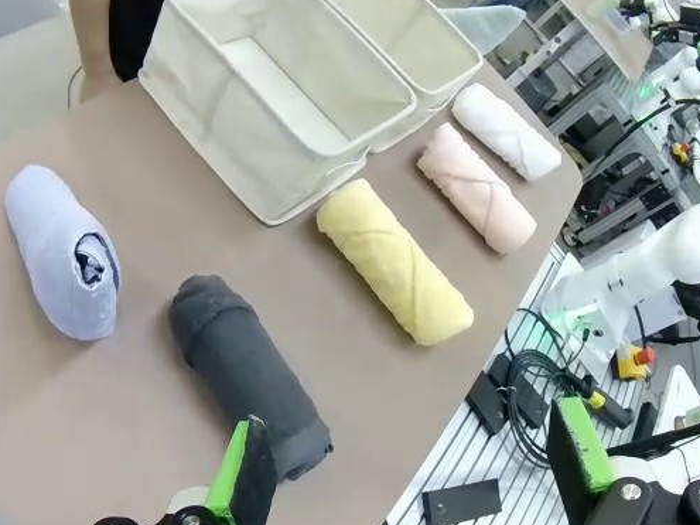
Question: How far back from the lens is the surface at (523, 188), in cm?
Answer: 92.5 cm

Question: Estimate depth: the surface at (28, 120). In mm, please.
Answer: 1366 mm

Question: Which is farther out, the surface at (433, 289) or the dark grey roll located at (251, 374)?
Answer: the surface at (433, 289)

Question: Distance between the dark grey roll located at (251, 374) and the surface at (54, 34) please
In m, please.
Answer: 1.750 m

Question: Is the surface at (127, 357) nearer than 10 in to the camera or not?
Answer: no

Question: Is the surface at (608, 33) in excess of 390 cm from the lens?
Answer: no

